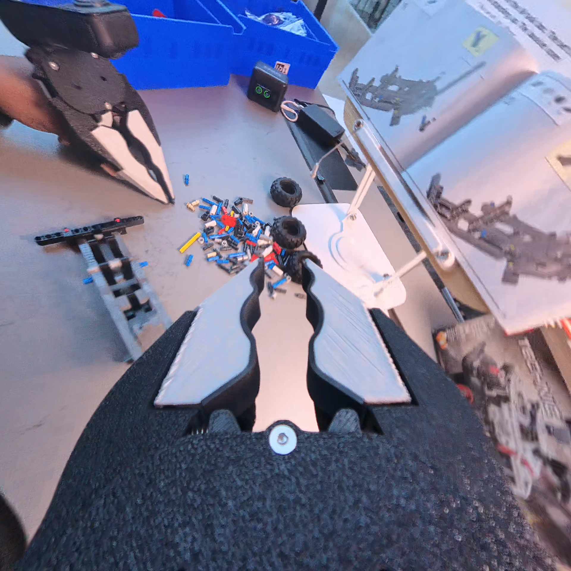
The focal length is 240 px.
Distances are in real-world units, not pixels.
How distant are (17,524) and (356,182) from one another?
65.5 cm

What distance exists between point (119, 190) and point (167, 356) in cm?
33.6

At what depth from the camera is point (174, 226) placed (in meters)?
0.324

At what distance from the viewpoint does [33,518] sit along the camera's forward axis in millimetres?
175

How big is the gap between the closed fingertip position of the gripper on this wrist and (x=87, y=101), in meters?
0.272

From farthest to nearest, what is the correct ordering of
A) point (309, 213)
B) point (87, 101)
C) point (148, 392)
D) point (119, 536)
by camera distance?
1. point (309, 213)
2. point (87, 101)
3. point (148, 392)
4. point (119, 536)

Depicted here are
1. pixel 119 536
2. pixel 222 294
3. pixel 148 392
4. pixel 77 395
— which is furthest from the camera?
pixel 77 395

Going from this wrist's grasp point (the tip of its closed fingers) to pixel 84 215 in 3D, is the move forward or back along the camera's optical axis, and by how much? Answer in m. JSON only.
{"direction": "forward", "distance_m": 0.132}

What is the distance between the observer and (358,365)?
0.073 meters

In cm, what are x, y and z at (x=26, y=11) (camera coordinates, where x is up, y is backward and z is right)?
(21.3, -18.6, -20.1)

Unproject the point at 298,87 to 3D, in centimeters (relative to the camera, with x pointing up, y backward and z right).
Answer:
(52.5, -63.6, 3.5)

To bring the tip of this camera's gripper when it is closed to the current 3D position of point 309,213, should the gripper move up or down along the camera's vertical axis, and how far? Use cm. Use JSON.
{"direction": "up", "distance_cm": 11.7}

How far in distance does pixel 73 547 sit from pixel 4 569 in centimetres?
23.1

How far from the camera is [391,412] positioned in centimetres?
6.1

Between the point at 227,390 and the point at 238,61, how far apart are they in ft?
2.282

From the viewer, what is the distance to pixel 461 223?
23.0cm

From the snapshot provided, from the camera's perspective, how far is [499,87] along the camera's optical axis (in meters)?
0.219

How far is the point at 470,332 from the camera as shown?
1.190ft

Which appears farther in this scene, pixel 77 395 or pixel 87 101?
pixel 87 101

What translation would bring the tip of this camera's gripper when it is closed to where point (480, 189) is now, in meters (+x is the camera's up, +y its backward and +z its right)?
(0.073, -0.066, 0.178)

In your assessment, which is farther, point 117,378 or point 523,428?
point 523,428

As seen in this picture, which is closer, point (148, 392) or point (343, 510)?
point (343, 510)

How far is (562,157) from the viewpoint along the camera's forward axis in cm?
18.9

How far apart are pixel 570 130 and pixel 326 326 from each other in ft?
0.867

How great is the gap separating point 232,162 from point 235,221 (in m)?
0.138

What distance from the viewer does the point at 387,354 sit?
3.01 inches

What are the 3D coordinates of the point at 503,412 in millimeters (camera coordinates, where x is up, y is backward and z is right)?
(-159, -300, 273)
